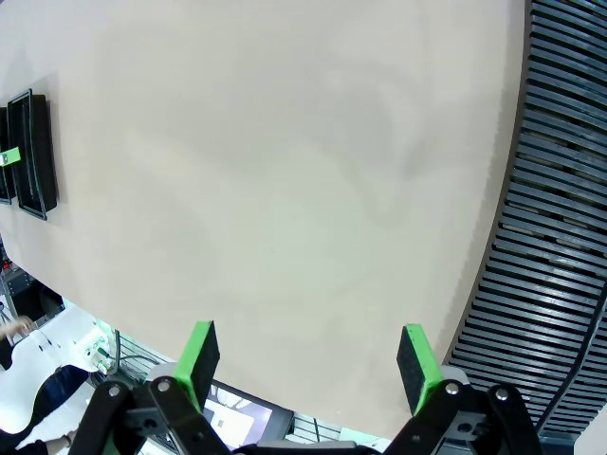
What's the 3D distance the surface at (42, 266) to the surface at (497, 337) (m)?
0.717 m

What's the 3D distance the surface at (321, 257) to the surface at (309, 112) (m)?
0.116 m

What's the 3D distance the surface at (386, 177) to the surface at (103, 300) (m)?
0.441 m

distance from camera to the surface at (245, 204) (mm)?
290 mm

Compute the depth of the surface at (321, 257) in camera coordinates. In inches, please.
11.0 in

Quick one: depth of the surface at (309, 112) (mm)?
241 mm

